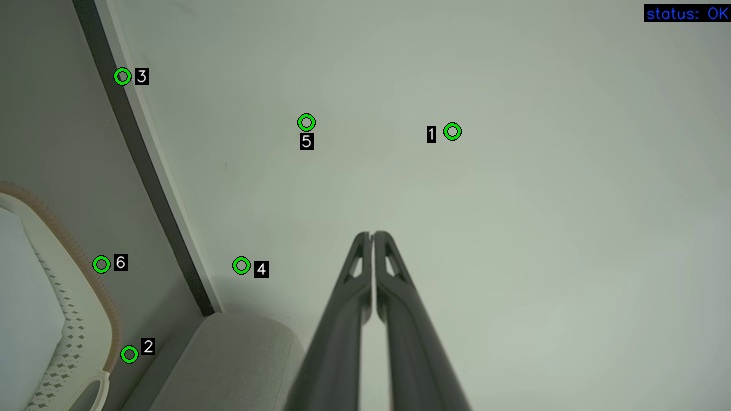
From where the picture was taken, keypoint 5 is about 546mm away.
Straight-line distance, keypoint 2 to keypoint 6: 218mm.
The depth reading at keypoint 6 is 515mm.
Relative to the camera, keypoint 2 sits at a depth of 577mm.
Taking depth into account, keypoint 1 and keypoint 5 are 289mm apart.
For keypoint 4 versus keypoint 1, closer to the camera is keypoint 1.
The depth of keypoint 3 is 494mm.
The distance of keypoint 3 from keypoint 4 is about 478mm.
